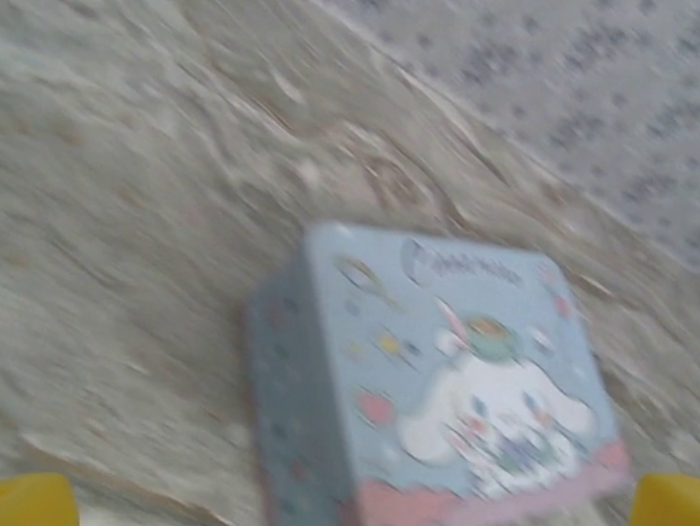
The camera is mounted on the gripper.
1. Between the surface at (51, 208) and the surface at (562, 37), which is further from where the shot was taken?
The surface at (562, 37)
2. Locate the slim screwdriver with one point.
Slim screwdriver not found
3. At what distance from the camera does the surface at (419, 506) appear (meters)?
0.195 metres
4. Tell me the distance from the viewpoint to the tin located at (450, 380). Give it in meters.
0.233 metres
